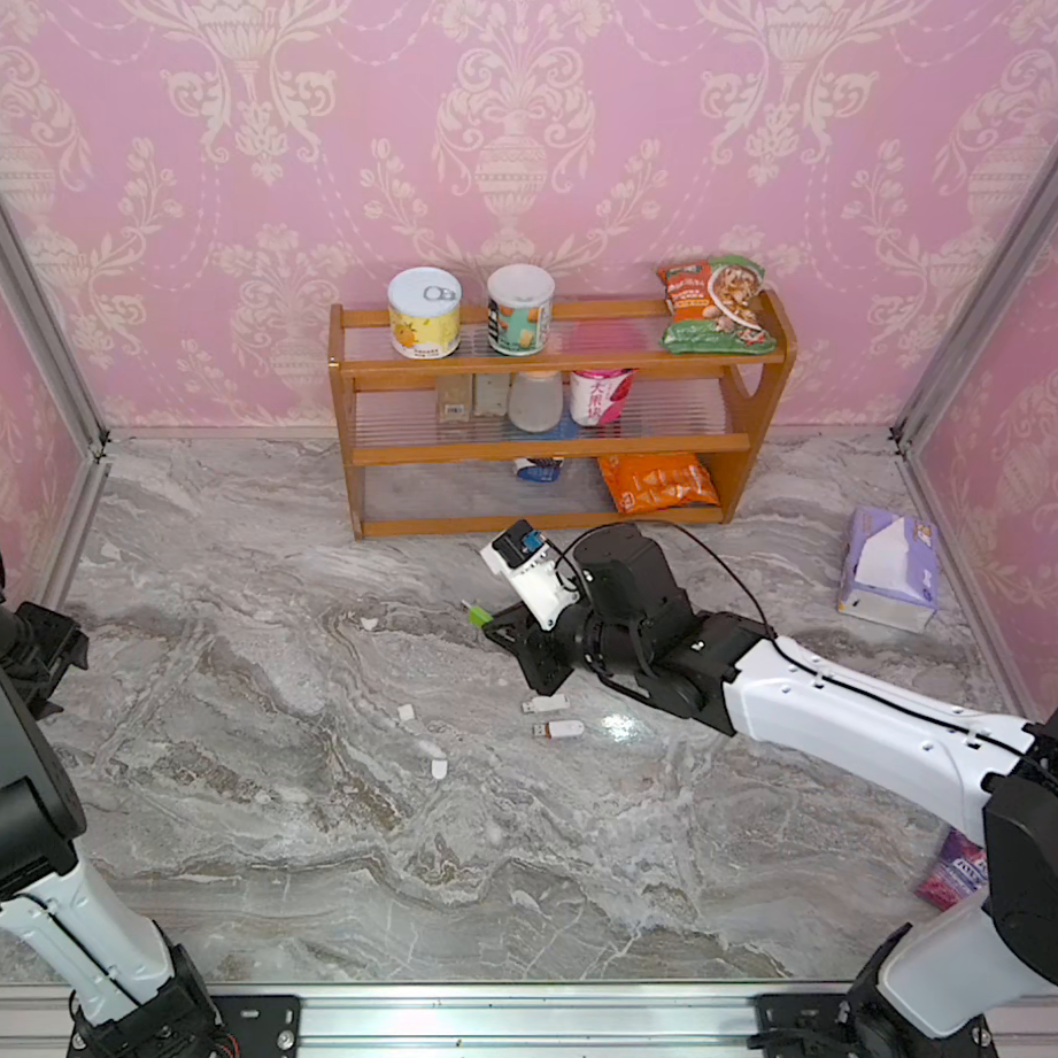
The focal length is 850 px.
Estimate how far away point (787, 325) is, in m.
0.903
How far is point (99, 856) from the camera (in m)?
0.863
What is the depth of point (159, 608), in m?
1.049
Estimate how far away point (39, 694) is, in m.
0.799
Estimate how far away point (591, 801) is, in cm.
89.5
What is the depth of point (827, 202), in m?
0.980
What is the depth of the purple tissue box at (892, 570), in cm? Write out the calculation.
Actual size: about 13.6 cm
Edge pixels: (885, 626), (900, 515)
Size in pixels = sqrt((900 - 885)^2 + (626 - 515)^2) = 112 px
Depth = focal length * actual size / size in pixels = 850 * 13.6 / 112 = 103.2 cm
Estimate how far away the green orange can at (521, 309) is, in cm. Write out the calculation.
Actual size: about 9.6 cm
Edge pixels: (521, 262), (521, 356)
Size in pixels = 356 - 262 = 94 px
Depth = focal length * actual size / size in pixels = 850 * 9.6 / 94 = 86.8 cm
